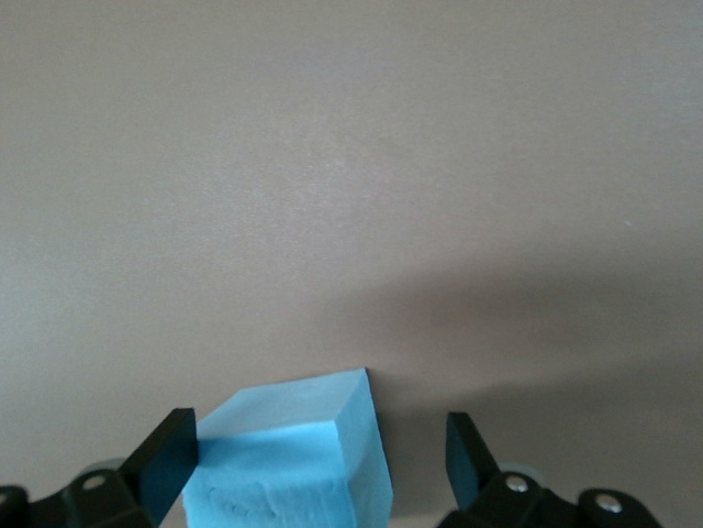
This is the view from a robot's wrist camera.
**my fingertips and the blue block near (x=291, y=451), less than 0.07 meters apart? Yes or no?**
Yes

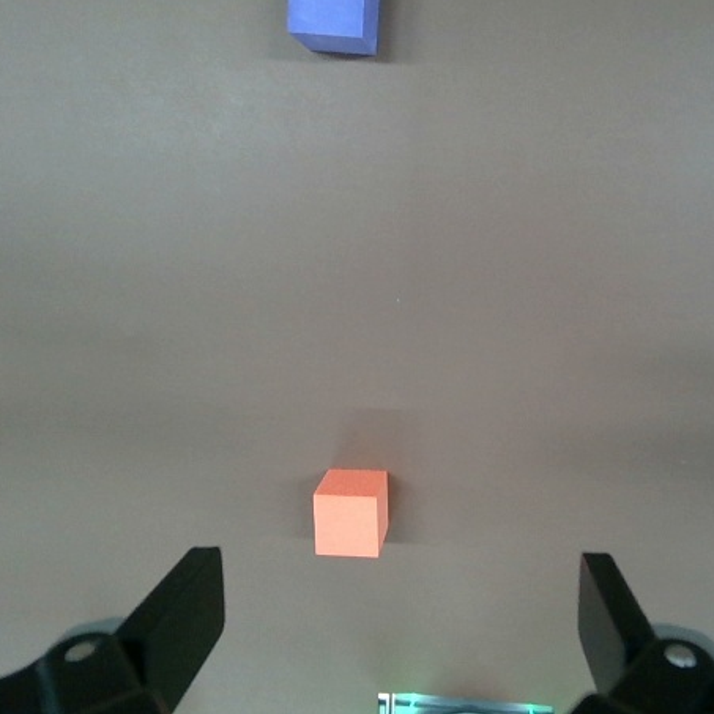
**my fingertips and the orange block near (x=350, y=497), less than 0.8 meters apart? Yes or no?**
Yes

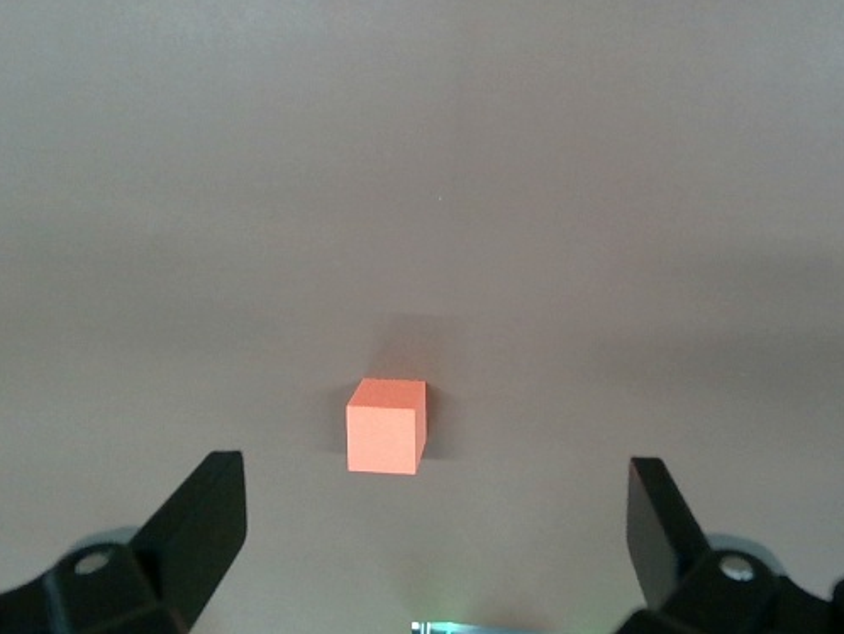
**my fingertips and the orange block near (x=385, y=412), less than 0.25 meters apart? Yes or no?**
No

